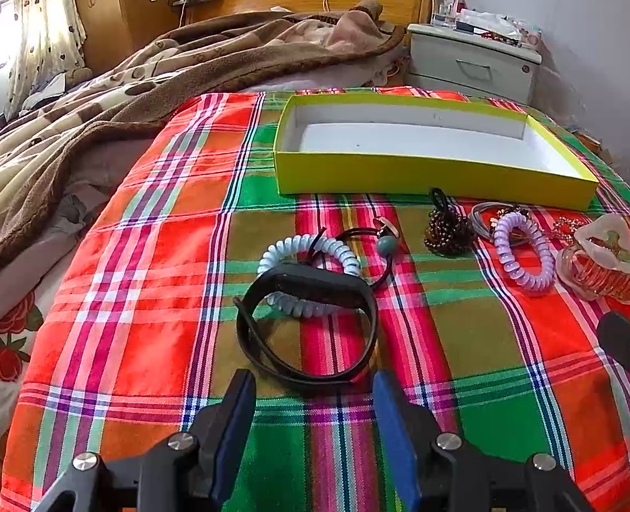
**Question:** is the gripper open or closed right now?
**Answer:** it's open, with a gap between the two fingers.

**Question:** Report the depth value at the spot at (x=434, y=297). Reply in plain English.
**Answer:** It's roughly 0.167 meters from the lens.

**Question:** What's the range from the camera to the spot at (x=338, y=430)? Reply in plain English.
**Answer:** Close to 0.118 meters.

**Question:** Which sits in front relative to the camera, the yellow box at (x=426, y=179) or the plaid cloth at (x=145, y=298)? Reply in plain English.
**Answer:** The plaid cloth is closer to the camera.

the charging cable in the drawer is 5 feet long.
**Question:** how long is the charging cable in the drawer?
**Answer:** 5 feet

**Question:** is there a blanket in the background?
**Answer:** yes, there's a brown and beige blanket bunched up at the back left.

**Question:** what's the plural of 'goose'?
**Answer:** geese

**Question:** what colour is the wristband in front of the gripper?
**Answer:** the wristband is black.

